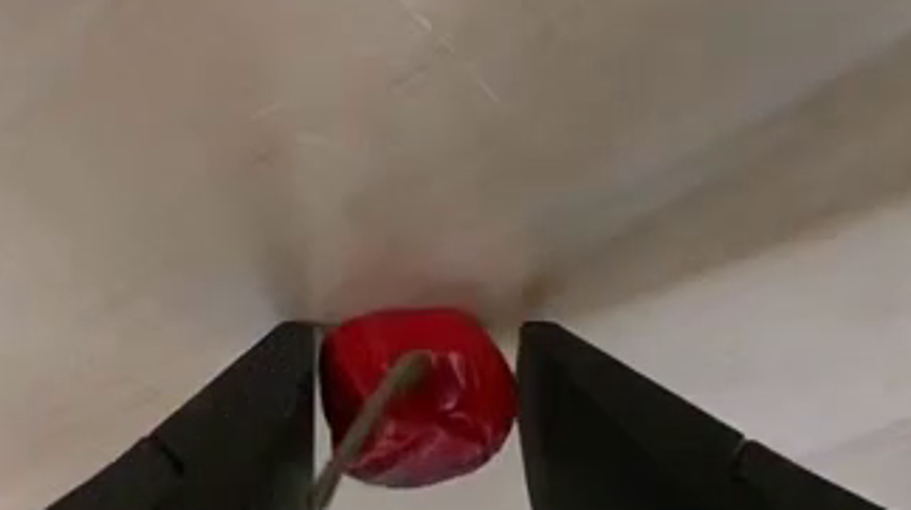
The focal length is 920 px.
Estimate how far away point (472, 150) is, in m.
0.09
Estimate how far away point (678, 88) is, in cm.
8.6
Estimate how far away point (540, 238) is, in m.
0.10
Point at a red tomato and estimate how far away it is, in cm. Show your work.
Location: (438, 438)
Opposite edges: (418, 311), (418, 486)
Size in pixels = 486 − 311 = 175 px
Actual size ≈ 2.1 cm
Distance from the camera = focal length × actual size / size in pixels = 920 × 2.1 / 175 = 11.0 cm
